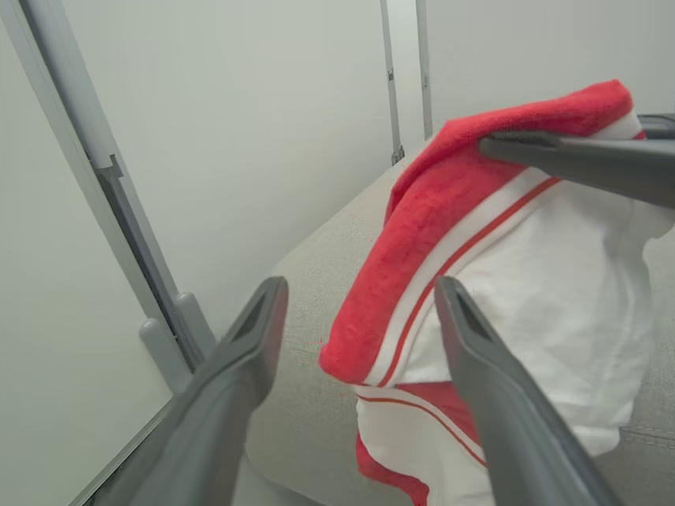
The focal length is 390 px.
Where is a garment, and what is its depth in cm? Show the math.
Position in the image: (538, 238)
Edge pixels: (372, 249), (645, 369)
Apparent size = √((645 − 372)² + (369 − 249)²) = 298 px
Actual size ≈ 12.8 cm
Distance from the camera = focal length × actual size / apparent size = 390 × 12.8 / 298 = 16.8 cm
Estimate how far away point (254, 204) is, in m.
0.847
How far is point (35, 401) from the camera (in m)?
0.492
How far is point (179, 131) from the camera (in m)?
0.657
